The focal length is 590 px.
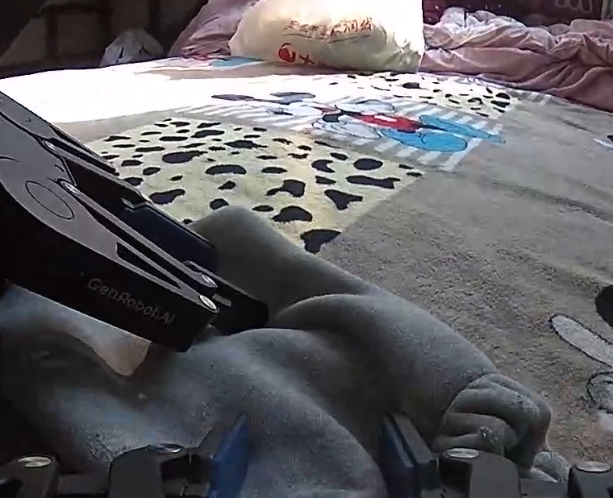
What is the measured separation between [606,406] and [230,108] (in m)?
0.575

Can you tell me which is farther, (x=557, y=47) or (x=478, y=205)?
(x=557, y=47)

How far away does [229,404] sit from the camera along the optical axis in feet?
0.517

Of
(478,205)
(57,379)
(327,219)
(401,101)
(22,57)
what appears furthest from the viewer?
(22,57)

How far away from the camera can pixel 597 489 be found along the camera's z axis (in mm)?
76

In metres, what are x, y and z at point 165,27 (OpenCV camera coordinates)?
(-0.519, -0.823, 2.081)

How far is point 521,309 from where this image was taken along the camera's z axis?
1.056 feet

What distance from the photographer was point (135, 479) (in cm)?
8.3

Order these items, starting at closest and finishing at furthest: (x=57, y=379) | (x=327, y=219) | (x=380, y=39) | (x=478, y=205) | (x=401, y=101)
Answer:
(x=57, y=379), (x=327, y=219), (x=478, y=205), (x=401, y=101), (x=380, y=39)

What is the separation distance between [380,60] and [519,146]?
0.459m

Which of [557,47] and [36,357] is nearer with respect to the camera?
[36,357]

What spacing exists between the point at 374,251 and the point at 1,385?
0.257 metres

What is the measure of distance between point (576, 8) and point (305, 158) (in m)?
1.286

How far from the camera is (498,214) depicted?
450 millimetres

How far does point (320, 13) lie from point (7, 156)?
1.024 m

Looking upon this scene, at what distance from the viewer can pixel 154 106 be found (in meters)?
0.726

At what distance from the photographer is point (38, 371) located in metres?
0.158

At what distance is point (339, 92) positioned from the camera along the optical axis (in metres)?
0.891

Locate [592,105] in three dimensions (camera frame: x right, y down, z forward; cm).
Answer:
(55.9, -29.0, 106.7)

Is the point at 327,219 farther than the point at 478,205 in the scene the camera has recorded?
No

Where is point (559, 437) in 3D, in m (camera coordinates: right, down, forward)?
(0.105, 0.077, 0.225)

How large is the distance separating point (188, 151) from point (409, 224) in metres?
0.229

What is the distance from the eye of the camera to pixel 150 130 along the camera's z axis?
61.7cm
